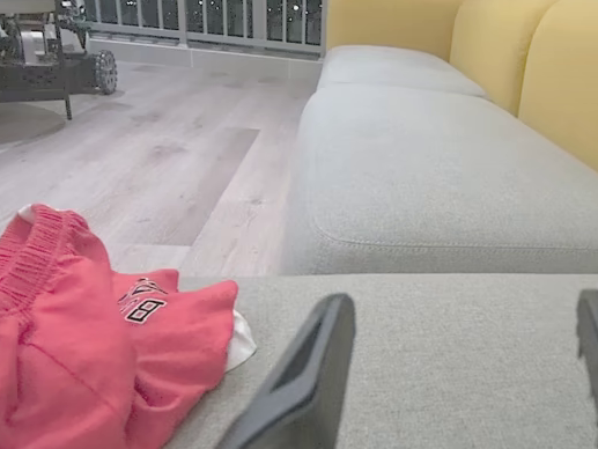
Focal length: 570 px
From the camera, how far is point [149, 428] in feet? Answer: 1.0 feet
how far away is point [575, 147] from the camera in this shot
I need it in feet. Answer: 4.0 feet
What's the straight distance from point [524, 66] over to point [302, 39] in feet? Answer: 8.6 feet
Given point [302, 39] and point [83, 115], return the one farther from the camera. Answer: Point [302, 39]
